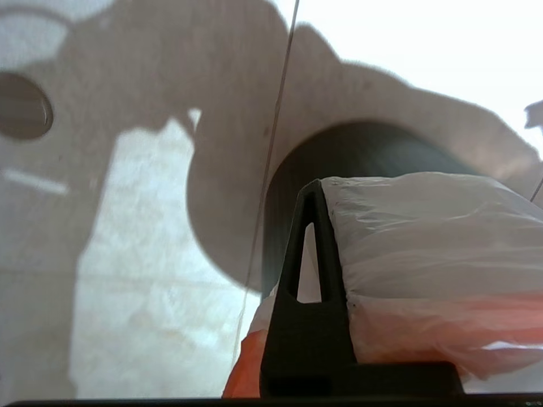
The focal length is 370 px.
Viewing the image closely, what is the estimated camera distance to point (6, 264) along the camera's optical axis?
0.399 meters

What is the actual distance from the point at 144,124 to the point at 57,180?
10.3cm

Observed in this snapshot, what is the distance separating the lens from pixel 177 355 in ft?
1.591

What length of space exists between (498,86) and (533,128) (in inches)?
2.60

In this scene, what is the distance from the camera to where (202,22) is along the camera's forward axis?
29.7 cm

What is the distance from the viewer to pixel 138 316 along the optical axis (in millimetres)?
448

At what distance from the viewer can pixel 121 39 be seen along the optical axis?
11.95 inches

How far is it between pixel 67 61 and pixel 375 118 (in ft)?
0.888

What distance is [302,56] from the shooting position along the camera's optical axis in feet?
1.037

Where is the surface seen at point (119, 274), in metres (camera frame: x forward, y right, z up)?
(0.417, -0.168, -0.079)

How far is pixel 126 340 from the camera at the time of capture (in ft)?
1.527

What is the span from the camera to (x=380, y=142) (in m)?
0.355

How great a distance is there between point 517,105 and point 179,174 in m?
0.338

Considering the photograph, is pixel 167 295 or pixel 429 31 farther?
pixel 167 295

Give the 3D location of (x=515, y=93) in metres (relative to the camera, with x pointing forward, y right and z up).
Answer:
(0.338, 0.236, 0.106)

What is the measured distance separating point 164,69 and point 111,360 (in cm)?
37.4

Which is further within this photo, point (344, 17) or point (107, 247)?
point (107, 247)

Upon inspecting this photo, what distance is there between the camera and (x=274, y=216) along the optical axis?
0.392 m

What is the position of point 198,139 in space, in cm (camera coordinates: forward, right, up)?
(34.8, -6.8, 6.0)

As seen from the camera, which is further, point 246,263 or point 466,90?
point 246,263

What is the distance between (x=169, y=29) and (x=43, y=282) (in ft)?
0.998
